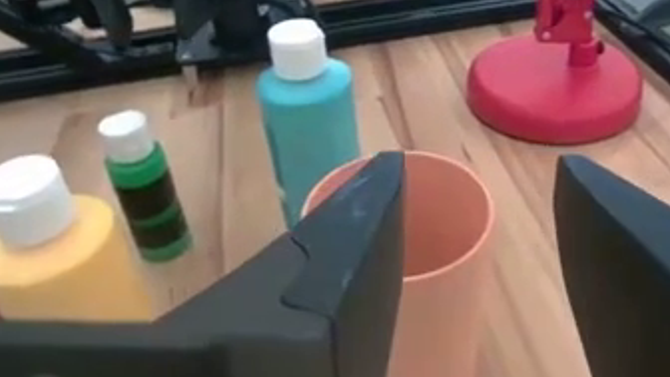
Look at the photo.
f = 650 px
Vertical direction in the photo, the white cap @ [20, 190] to the small blue paint bottle @ [304, 84]: up.
In terms of distance from the viewer, the green paint bottle @ [140, 174] is, compared with the white cap @ [20, 190], farther.
For the green paint bottle @ [140, 174] to end up where the small blue paint bottle @ [304, 84] is, the camera-frame move is 10.8 centimetres right, 5.0 centimetres up and 5.7 centimetres back.
